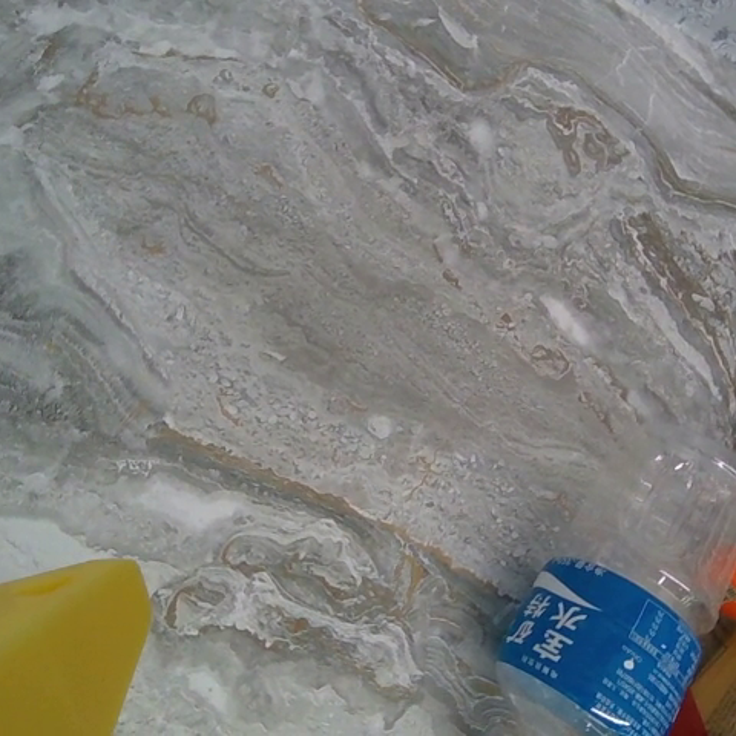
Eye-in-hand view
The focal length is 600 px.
**Question:** right or left: which way should the blue-labelled bottle seen at <597, 643> be moved, in this photo, to come into line with the gripper?
[A] left [B] right
**Answer:** [A] left

**Question:** Hey, if I nudge the gripper 3cm forward, are the fingertips going to end up short of the blue-labelled bottle seen at <597, 643>?
[A] No [B] Yes
**Answer:** [B] Yes

